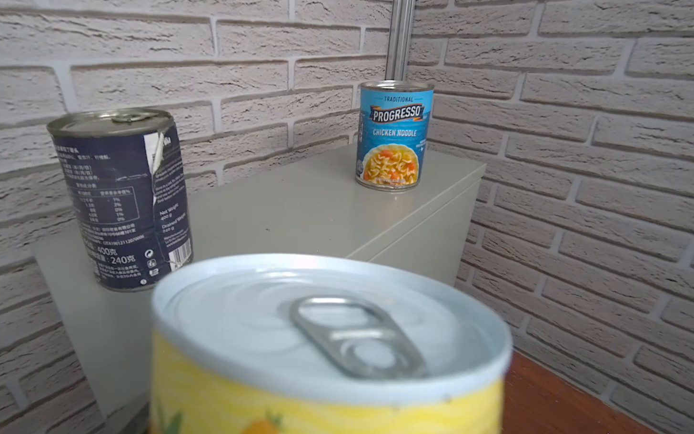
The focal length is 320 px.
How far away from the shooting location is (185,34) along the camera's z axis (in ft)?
1.229

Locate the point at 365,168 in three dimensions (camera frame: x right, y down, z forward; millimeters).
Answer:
(20, -57, 412)

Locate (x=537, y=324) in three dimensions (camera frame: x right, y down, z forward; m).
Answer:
(0.373, 0.201, 0.700)

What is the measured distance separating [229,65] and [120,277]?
1.082 feet

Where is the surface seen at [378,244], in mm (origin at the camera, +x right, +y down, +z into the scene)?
(28, 26, 322)

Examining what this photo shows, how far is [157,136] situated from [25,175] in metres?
0.240

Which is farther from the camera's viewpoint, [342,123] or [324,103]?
[342,123]

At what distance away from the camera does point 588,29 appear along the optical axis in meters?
0.516

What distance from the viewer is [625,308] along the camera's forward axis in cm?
59.8

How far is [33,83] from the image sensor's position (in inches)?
10.98

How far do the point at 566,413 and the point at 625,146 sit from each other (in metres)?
0.406

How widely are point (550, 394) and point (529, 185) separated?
34.2 centimetres

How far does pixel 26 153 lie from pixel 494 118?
698mm

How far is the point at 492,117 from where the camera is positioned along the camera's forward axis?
0.635m

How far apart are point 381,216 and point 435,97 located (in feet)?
1.440

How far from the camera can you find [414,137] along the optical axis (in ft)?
1.270

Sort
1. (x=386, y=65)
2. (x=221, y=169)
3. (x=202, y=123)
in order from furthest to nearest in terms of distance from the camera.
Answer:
1. (x=386, y=65)
2. (x=221, y=169)
3. (x=202, y=123)

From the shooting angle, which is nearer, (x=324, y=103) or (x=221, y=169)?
(x=221, y=169)

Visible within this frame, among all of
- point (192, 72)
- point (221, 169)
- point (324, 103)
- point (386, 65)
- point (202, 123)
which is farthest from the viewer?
point (386, 65)

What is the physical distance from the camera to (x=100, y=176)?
0.178 metres

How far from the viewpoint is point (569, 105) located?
1.826 ft

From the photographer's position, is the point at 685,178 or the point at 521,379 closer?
the point at 685,178

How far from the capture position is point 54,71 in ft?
0.946
